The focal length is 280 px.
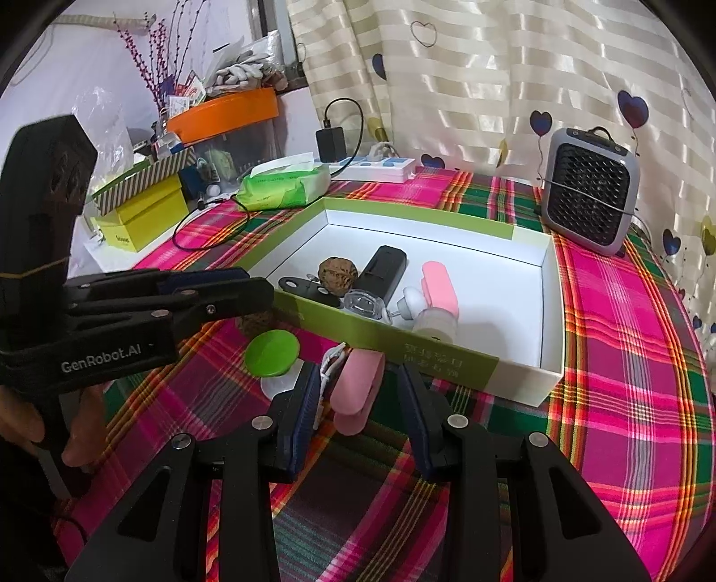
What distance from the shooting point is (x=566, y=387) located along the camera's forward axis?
0.131m

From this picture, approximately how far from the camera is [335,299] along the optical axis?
0.204 m

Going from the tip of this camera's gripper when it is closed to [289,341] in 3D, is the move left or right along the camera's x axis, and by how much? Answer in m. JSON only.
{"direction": "left", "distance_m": 0.039}

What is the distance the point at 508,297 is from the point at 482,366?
93 mm

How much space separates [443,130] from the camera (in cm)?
40.3

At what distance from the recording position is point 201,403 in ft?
0.513

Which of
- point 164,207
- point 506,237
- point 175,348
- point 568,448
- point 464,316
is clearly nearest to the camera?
point 175,348

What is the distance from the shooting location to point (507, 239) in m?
0.218

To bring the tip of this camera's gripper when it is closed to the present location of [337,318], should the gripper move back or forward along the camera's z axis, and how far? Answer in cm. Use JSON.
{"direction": "forward", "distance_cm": 3.4}

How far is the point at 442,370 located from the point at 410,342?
0.027 m

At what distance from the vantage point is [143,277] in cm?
12.7

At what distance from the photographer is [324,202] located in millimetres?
296

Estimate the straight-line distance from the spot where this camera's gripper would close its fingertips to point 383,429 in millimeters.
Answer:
36

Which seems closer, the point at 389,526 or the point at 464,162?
the point at 389,526

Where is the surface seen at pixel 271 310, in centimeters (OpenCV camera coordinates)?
(-6.1, 0.7, 19.1)

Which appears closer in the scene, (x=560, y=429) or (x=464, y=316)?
(x=560, y=429)

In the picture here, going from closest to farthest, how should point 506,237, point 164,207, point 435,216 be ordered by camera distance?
point 506,237
point 435,216
point 164,207

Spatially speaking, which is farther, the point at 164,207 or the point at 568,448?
the point at 164,207

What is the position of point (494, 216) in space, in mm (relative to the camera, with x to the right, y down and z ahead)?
(172, -104, 302)

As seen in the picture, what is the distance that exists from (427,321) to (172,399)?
0.184 meters

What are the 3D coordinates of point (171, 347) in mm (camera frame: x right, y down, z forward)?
(-66, 17, 81)

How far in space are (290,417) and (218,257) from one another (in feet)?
0.922

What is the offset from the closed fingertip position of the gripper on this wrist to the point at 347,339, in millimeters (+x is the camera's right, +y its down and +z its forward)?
(-7, -12, 44)

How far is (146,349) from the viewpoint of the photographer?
0.236ft

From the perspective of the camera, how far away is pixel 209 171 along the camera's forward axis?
51.6cm

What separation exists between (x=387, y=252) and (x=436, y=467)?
180mm
